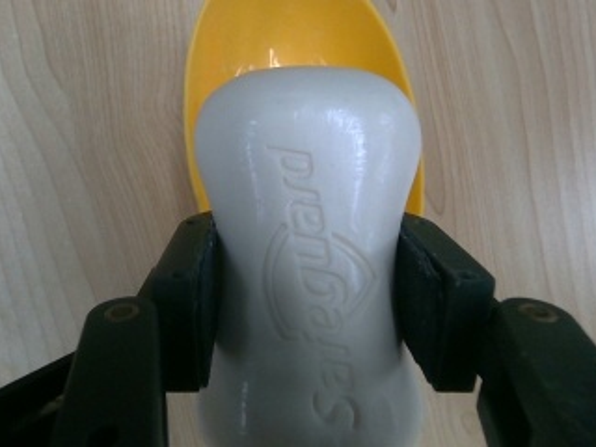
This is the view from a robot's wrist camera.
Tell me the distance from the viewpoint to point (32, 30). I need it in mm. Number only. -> 165
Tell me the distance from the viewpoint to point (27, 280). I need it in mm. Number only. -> 164
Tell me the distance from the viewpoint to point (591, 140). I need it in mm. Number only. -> 214
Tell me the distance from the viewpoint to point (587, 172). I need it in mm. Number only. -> 214
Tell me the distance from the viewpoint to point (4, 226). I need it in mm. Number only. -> 162
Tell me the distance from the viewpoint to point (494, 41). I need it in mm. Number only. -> 203
